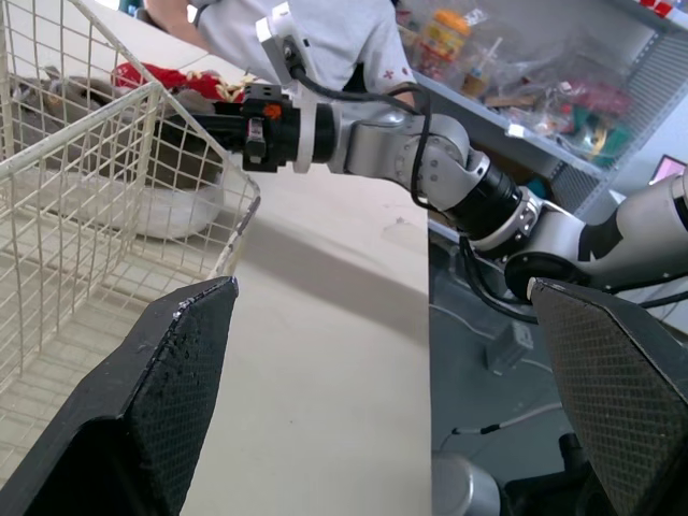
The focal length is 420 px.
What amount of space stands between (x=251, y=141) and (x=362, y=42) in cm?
88.1

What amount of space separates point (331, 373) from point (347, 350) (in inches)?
1.10

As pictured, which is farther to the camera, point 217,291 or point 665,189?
point 665,189

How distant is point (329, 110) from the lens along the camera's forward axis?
0.324 metres

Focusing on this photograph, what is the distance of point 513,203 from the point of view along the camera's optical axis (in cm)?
35.0

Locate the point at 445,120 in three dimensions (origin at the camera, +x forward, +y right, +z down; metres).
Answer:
(0.339, 0.080, -0.109)

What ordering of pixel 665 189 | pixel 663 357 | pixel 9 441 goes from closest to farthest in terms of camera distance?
pixel 663 357 < pixel 9 441 < pixel 665 189

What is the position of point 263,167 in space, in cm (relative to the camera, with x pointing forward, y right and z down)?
(33.8, -6.5, -7.2)

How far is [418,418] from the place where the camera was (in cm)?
30.9

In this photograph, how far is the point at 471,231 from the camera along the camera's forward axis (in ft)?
1.194

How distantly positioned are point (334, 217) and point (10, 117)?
29.2 centimetres

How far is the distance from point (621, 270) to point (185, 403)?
33.8cm

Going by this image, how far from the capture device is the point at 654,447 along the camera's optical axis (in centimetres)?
6.2

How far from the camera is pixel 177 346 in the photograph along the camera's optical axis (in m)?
0.070

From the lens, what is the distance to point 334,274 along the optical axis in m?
0.392

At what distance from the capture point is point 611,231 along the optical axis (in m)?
0.318

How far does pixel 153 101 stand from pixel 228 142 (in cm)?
10.6

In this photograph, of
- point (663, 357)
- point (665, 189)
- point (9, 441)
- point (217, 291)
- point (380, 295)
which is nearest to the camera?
point (663, 357)

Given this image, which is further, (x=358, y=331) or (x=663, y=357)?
(x=358, y=331)

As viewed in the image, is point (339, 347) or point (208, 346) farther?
point (339, 347)

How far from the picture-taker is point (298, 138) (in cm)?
32.1

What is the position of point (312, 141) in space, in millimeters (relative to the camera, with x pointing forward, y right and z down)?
(323, -26, -88)

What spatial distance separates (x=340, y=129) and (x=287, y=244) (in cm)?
12.0
